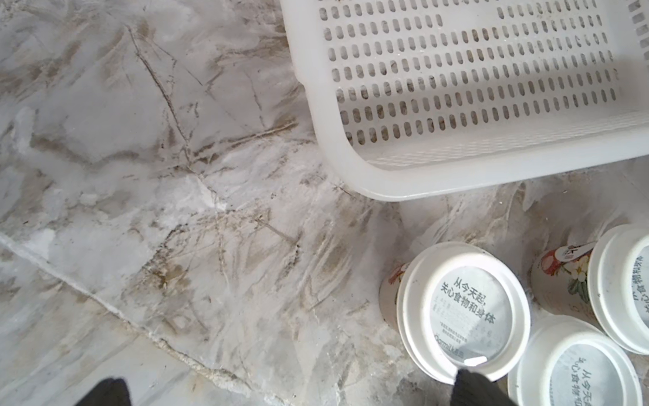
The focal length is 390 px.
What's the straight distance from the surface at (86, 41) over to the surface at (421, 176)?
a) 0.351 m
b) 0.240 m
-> b) 0.240 m
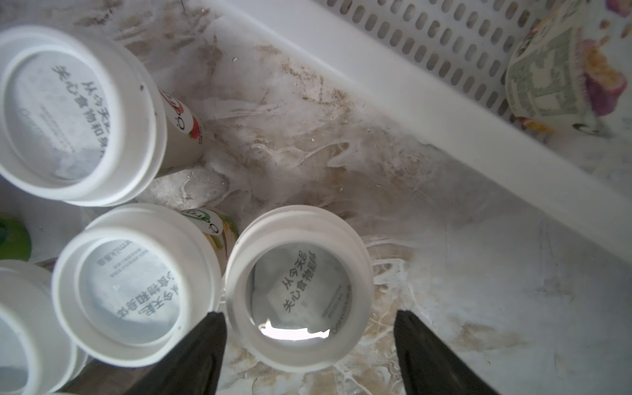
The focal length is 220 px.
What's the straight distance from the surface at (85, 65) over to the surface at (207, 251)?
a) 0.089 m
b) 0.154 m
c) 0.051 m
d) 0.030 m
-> a) 0.089 m
